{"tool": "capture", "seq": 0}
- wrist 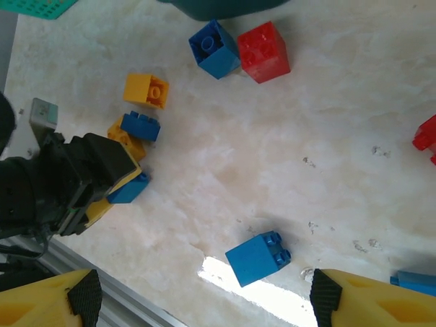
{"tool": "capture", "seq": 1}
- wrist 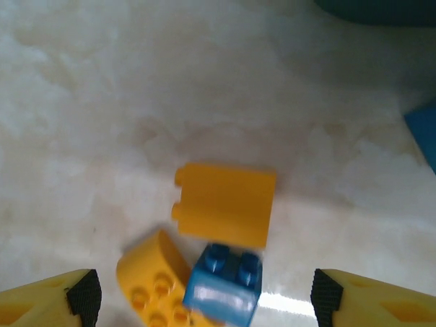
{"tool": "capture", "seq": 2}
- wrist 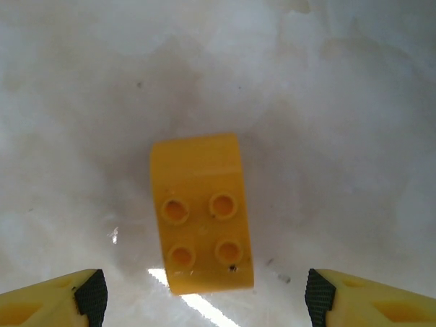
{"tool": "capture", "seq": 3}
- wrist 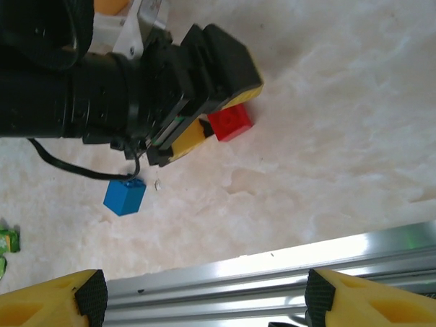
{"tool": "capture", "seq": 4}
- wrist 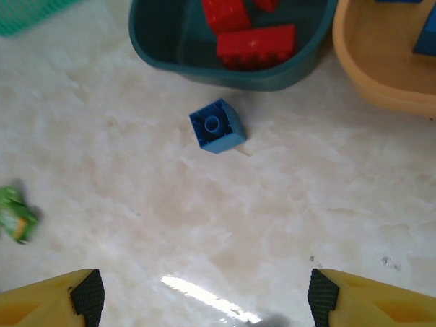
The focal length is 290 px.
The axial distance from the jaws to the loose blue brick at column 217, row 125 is 0.170 m.
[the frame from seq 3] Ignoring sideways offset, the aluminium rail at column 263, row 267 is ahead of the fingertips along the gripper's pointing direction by 0.147 m.
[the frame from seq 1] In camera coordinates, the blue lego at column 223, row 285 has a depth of 0.123 m.
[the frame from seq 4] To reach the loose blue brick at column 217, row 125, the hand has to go right.
